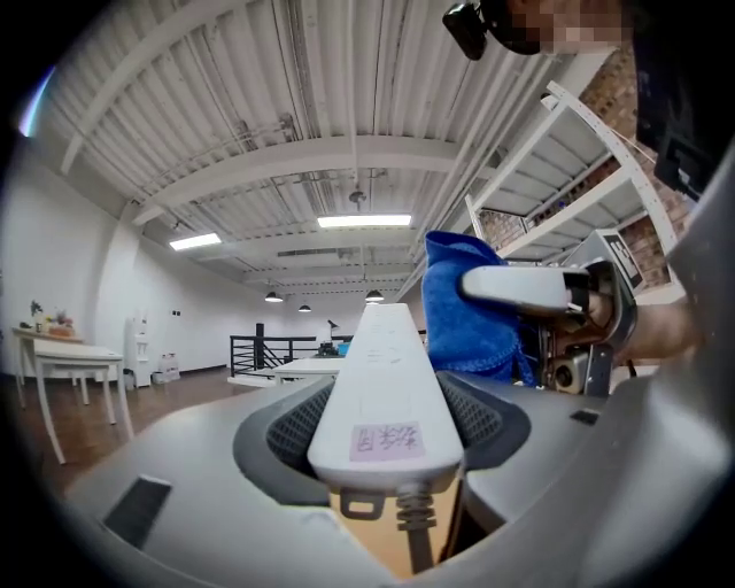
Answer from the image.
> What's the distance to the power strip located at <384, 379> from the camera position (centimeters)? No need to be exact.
10 centimeters
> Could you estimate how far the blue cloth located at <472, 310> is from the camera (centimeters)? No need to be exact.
10 centimeters
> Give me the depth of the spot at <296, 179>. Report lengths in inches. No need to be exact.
75 inches
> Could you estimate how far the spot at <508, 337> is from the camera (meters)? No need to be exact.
0.09 meters
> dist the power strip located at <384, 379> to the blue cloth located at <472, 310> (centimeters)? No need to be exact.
7 centimeters
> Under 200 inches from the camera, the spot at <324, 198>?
Yes
